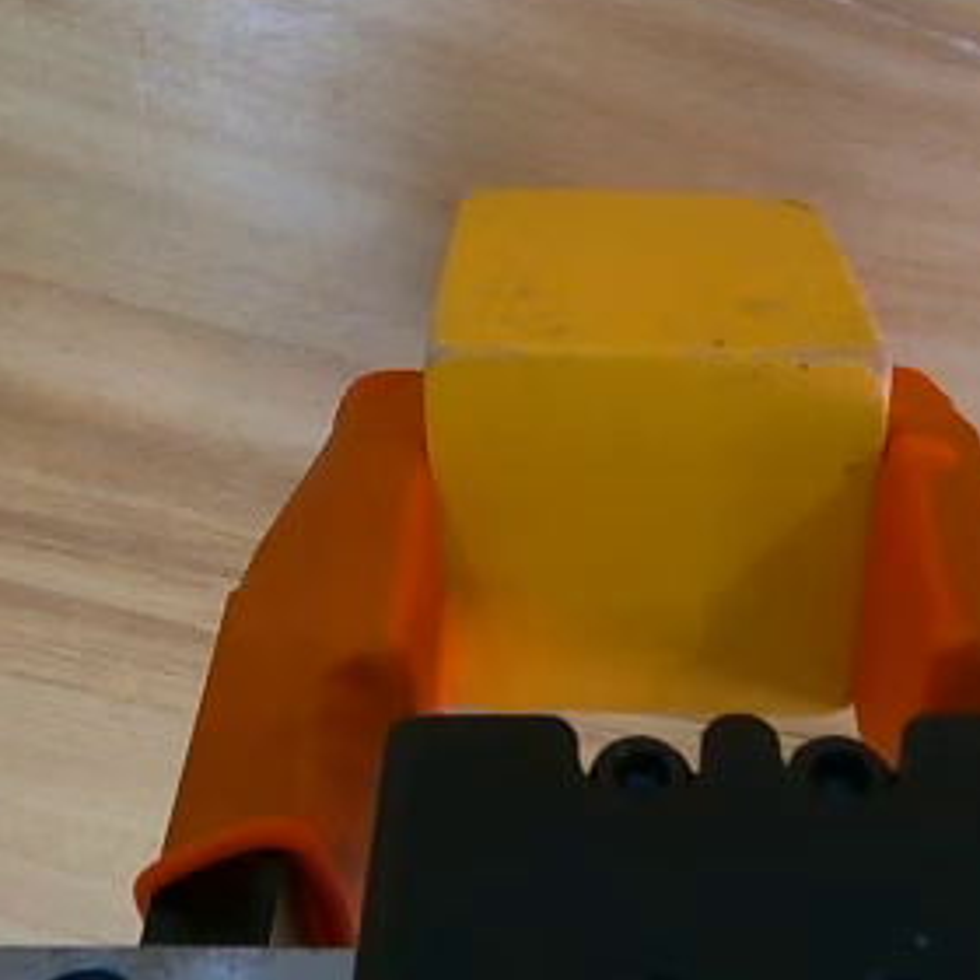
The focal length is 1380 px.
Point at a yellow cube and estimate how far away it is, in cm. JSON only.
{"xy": [659, 365], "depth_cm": 11.9}
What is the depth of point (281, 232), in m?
0.164
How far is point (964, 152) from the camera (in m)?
0.161
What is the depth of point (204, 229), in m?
0.163
